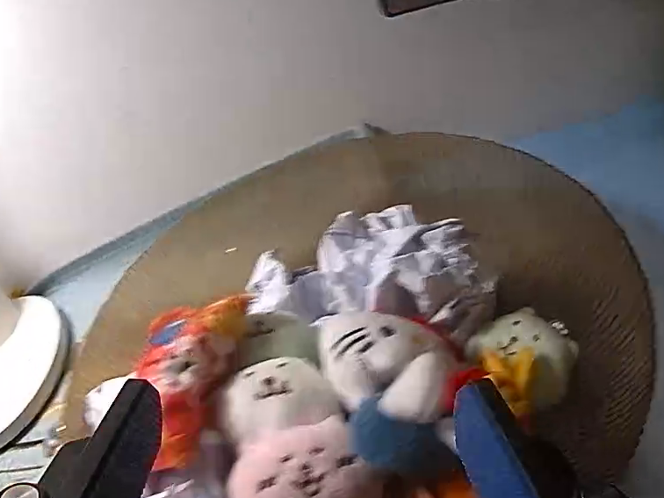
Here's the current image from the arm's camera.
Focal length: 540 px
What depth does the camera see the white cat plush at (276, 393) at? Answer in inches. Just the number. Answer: 7.5
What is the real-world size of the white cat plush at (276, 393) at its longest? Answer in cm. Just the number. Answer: 4.1
